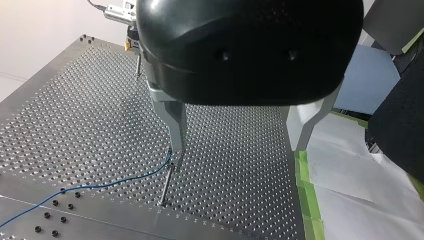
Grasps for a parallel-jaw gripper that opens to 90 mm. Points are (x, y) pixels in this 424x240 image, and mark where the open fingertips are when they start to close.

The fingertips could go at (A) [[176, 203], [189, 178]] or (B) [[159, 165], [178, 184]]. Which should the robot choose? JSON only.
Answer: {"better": "B", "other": "misses"}

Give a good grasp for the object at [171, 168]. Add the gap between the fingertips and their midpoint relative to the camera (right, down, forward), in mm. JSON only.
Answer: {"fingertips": [[161, 171], [176, 178]], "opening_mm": 34, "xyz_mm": [-95, 94, 622]}

